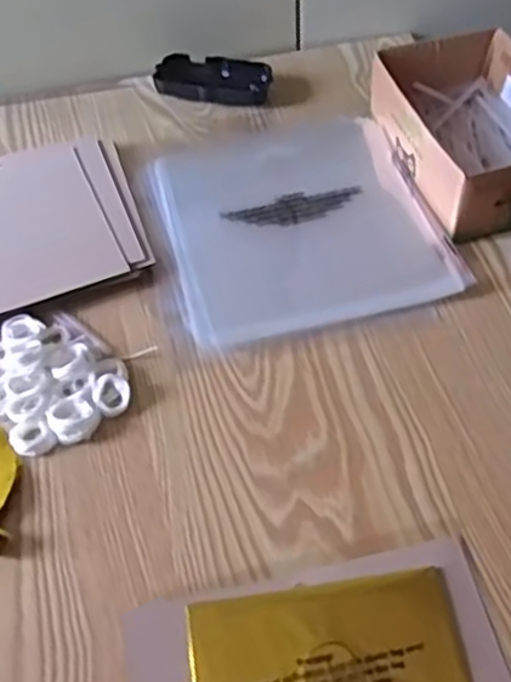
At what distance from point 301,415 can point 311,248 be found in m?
0.154

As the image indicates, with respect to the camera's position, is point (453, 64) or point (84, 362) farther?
point (453, 64)

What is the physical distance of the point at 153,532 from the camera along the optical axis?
490mm

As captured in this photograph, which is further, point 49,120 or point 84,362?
point 49,120

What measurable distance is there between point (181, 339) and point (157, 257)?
0.087 metres

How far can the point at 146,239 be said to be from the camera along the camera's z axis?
64.1cm

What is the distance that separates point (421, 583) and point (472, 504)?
0.064 meters

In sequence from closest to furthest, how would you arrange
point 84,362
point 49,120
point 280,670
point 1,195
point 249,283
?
point 280,670, point 84,362, point 249,283, point 1,195, point 49,120

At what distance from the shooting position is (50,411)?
527 mm

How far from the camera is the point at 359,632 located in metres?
0.439

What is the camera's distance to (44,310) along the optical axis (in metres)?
0.597

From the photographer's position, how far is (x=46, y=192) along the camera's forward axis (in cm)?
66.5

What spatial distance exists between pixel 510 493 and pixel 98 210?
383 mm

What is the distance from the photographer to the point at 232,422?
20.98 inches

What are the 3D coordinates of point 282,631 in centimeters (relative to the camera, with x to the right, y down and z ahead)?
(1.5, 15.7, 44.1)

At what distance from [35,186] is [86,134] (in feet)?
0.283

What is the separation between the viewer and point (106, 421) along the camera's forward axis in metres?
0.534

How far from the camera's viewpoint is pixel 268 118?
2.456 feet

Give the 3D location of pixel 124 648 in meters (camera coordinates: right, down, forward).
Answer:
(-0.071, 0.166, 0.447)

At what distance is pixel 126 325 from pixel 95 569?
0.183 m

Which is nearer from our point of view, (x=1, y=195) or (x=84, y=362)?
(x=84, y=362)

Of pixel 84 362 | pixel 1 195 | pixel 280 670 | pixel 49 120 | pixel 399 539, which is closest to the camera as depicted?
pixel 280 670

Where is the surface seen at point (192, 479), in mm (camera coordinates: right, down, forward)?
(-39, 87, 509)
